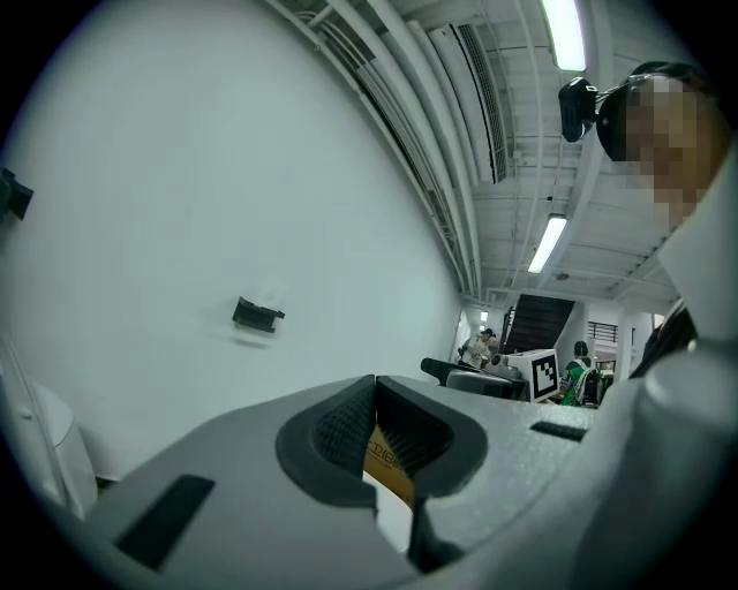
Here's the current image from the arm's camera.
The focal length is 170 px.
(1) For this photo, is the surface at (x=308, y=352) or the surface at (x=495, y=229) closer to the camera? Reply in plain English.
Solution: The surface at (x=308, y=352) and the surface at (x=495, y=229) differ in depth, and the closer of them is the surface at (x=308, y=352).
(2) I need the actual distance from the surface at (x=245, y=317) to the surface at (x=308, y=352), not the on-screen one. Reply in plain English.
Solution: The straight-line distance between the surface at (x=245, y=317) and the surface at (x=308, y=352) is 37.6 cm.
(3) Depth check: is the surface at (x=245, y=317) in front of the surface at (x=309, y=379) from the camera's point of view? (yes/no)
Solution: Yes
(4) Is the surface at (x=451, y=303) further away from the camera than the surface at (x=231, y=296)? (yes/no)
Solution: Yes
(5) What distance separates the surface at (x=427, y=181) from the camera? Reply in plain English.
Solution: The surface at (x=427, y=181) is at a depth of 145.5 cm.
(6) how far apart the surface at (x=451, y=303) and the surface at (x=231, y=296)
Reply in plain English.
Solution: The distance from the surface at (x=451, y=303) to the surface at (x=231, y=296) is 330.2 cm.
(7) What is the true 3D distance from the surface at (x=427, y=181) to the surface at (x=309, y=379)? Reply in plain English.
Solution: The estimated distance from the surface at (x=309, y=379) to the surface at (x=427, y=181) is 187.6 cm.
